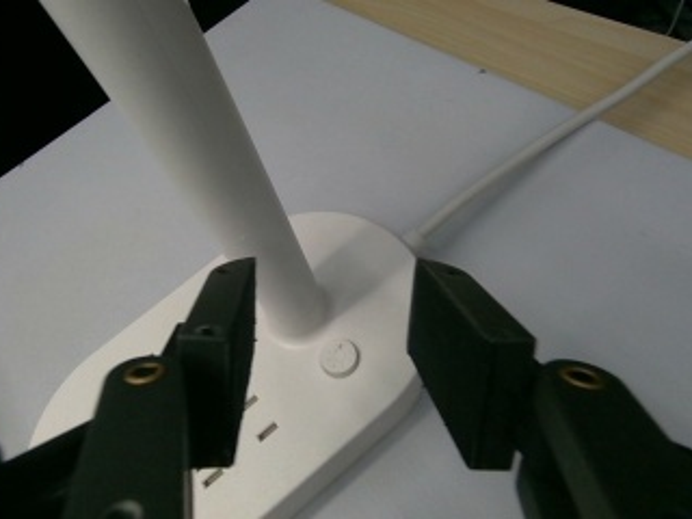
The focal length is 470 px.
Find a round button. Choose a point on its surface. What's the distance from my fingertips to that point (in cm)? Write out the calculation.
Where the fingertips would meet: at (324, 286), depth ~ 11.2 cm
Round button: at (340, 357), depth ~ 17.1 cm
Forward = object depth - fingertip depth = 17.1 - 11.2 = 5.9 cm
Right of the fingertips ~ 1.1 cm
Down from the fingertips ~ 2.9 cm
Total distance = sqrt(forward**2 + right**2 + down**2) = sqrt(5.9**2 + 1.1**2 + 2.9**2) = 6.7 cm
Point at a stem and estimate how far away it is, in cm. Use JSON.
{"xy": [197, 139], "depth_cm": 9.9}
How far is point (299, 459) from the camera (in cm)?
15.8
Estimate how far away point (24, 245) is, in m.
0.304
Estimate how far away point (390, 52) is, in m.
0.302
